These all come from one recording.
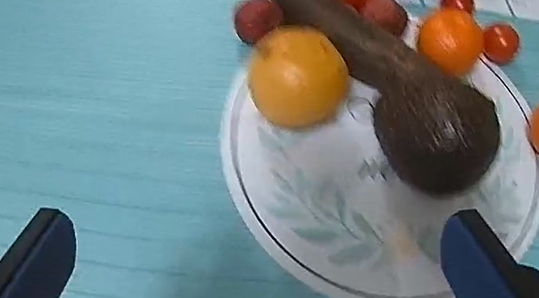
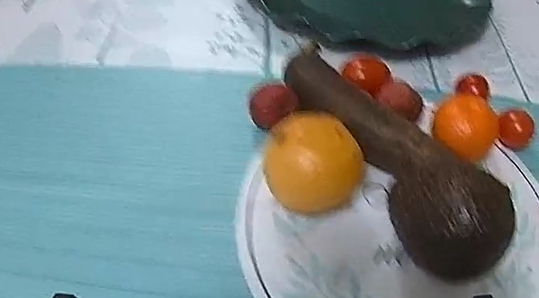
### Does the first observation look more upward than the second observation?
No

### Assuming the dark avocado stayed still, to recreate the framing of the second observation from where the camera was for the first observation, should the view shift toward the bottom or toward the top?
Toward the top

